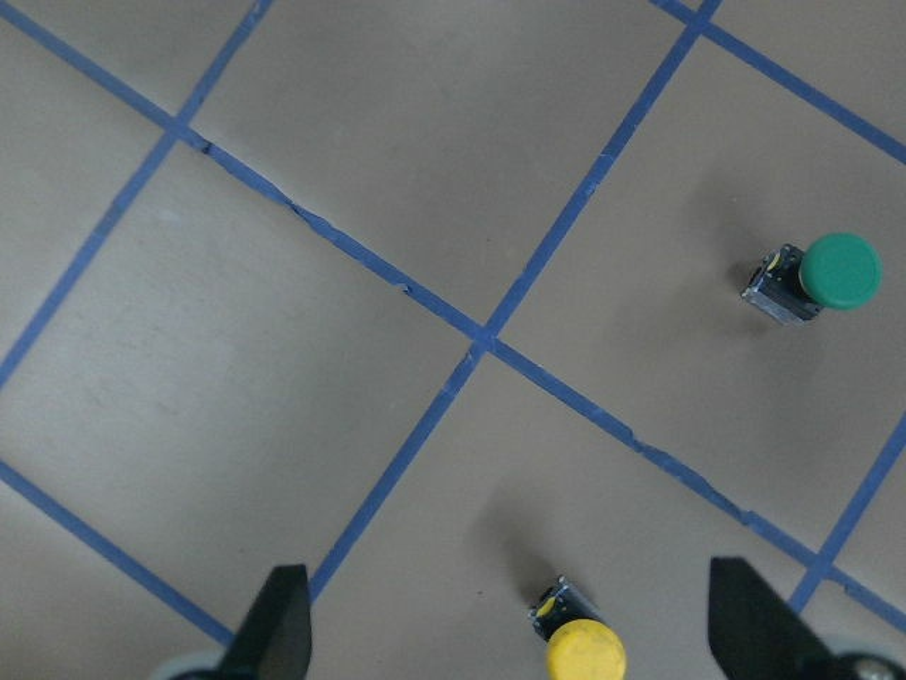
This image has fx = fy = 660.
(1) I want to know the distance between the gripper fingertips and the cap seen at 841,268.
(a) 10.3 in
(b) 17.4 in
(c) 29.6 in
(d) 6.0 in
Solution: a
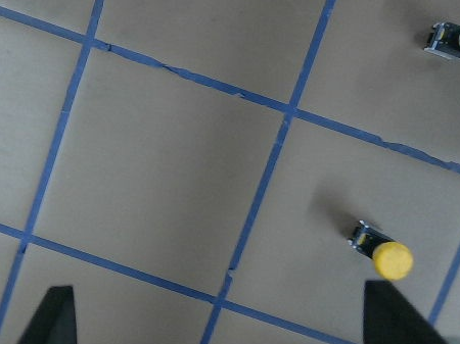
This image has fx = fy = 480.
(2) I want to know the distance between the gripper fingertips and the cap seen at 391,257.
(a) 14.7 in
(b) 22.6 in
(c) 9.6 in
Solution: a
